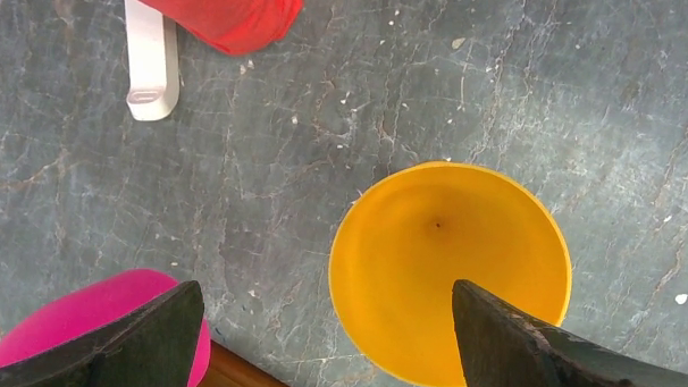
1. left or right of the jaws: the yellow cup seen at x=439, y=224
right
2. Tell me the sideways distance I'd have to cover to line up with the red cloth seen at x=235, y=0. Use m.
left: 0.046
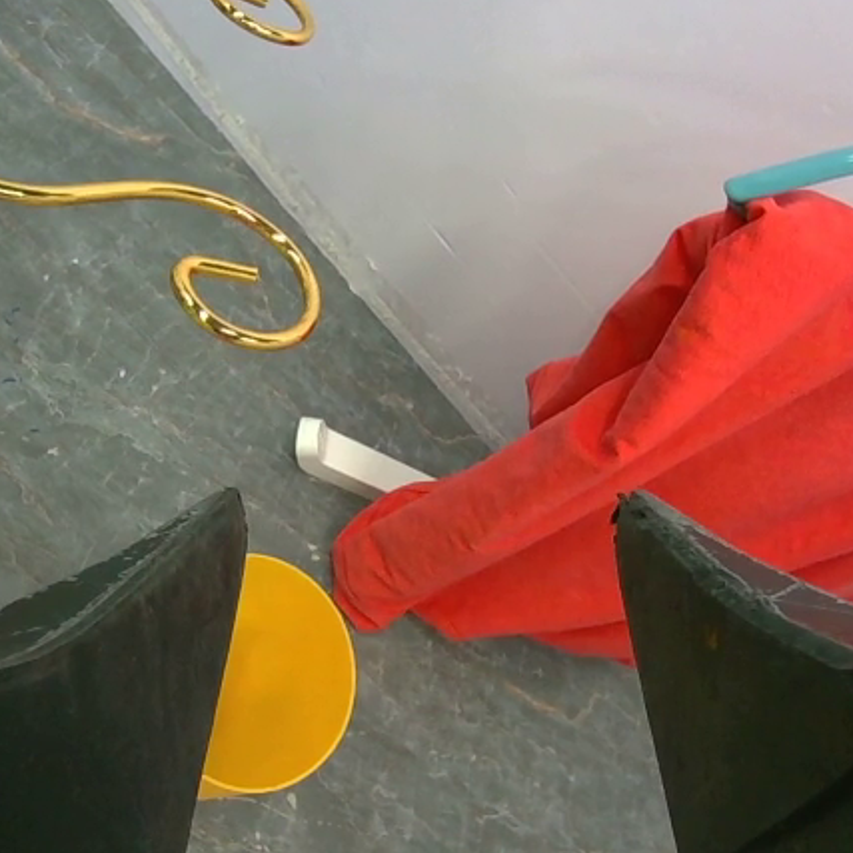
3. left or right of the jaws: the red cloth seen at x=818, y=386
right
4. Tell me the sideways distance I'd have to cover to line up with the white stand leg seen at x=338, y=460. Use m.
left: 0.065
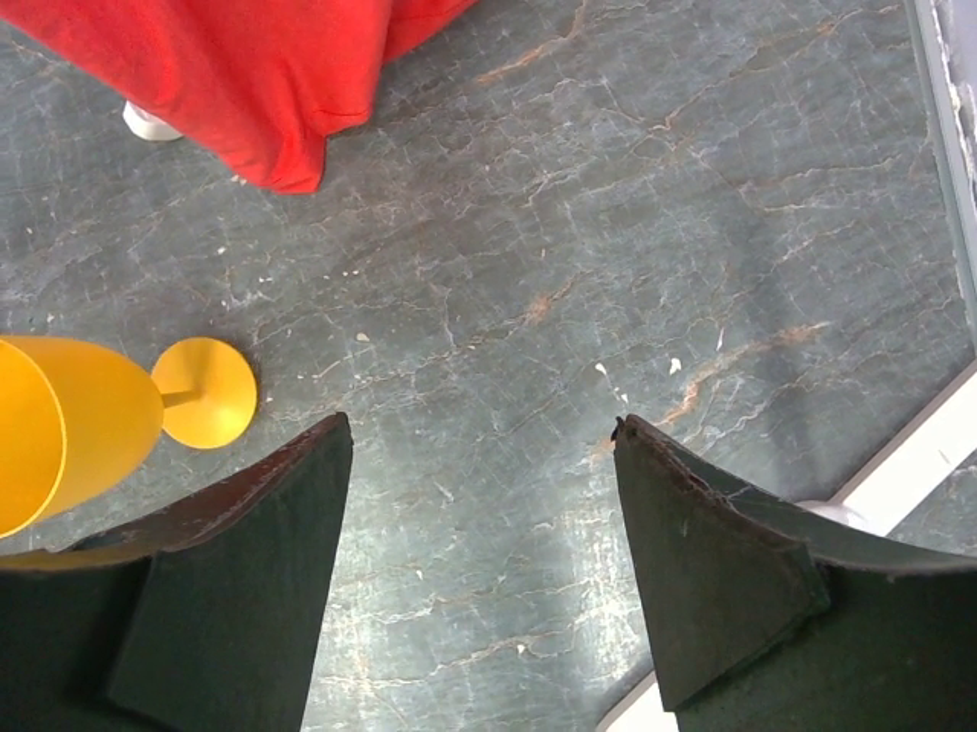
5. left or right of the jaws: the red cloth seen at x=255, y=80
left
